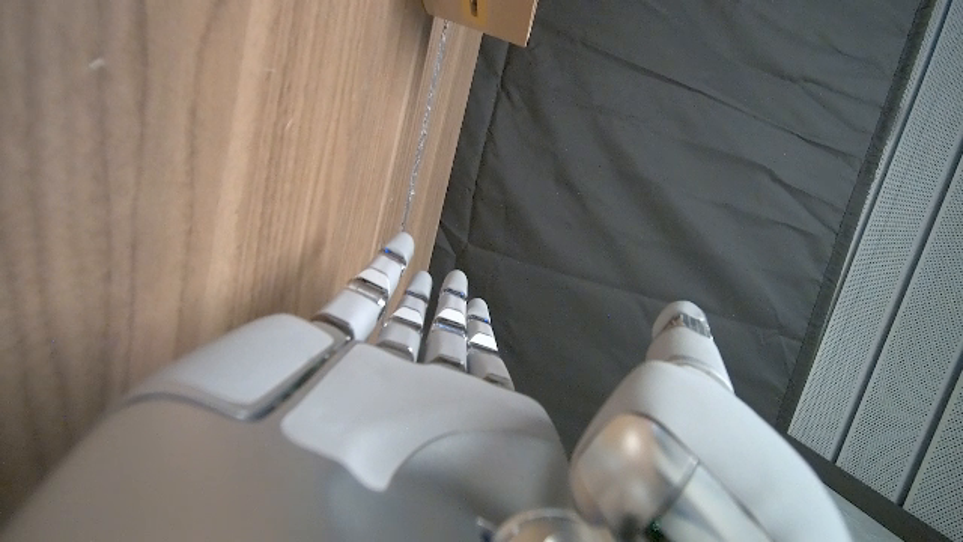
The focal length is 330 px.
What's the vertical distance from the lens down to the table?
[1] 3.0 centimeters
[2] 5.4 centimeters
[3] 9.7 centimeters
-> 3
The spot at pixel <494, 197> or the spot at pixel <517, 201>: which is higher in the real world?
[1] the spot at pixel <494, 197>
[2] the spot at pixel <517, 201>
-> 2
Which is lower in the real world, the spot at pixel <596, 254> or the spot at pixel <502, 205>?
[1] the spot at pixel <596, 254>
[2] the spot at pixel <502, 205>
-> 2
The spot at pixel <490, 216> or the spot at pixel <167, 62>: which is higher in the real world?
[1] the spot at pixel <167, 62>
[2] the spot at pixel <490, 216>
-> 2
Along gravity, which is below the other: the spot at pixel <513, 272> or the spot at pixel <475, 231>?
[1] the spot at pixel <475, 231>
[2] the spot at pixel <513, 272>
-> 1
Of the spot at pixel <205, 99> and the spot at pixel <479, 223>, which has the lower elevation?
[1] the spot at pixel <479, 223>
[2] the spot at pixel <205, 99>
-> 2
